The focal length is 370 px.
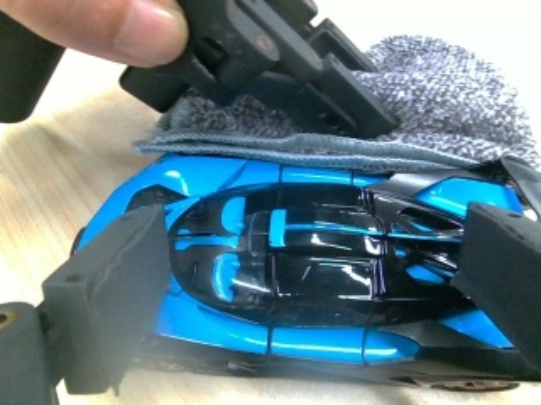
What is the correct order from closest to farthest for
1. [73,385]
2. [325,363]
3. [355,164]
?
[73,385] → [325,363] → [355,164]

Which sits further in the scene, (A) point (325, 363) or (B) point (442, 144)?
(B) point (442, 144)

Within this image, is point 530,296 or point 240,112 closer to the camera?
point 530,296

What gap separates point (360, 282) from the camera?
3.73 inches

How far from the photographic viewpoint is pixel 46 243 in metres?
0.132

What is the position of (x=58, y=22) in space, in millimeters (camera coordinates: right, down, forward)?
(-43, -37, 76)

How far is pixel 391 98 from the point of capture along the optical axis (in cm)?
12.9

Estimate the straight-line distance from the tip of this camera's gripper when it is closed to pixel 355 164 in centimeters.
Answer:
2.8

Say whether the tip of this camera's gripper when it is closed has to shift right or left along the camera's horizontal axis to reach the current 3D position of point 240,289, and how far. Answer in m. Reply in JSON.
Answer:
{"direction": "left", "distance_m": 0.020}

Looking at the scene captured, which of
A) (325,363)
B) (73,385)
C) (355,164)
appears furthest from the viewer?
(355,164)

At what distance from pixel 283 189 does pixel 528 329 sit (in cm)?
7.2

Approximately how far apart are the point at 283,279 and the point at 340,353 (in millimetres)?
23

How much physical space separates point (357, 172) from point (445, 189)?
0.092 ft

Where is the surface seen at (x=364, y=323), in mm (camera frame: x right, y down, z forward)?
(24, 31, 94)

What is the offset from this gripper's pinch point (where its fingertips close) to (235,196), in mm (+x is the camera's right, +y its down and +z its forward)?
(-23, -8, 5)

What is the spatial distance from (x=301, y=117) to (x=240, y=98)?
0.021m

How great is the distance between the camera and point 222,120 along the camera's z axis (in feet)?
0.414

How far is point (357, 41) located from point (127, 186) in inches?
6.25

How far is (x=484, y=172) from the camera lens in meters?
0.119

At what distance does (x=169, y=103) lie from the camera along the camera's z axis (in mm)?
125

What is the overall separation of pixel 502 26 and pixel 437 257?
20.3 centimetres

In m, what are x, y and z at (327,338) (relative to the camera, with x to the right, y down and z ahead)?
(0.014, 0.035, 0.093)

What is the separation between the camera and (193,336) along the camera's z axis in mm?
95

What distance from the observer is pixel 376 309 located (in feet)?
0.307

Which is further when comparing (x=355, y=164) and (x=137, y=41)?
(x=355, y=164)

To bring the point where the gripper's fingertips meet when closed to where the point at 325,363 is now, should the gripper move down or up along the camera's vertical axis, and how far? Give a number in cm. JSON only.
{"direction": "down", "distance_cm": 3.5}

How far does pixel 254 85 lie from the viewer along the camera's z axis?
0.101 meters
